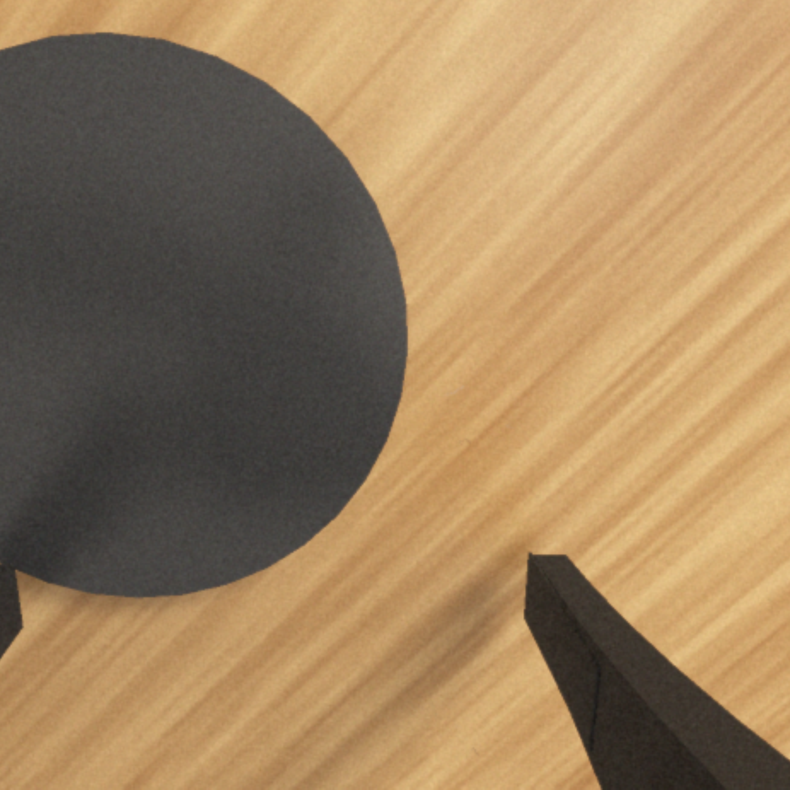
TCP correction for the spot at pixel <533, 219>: 1.8 inches right, then 2.6 inches up.
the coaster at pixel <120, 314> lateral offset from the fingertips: 1.0 inches left.
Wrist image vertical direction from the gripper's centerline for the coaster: Up.
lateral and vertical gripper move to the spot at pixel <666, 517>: 2.9 inches right, then 0.4 inches up.
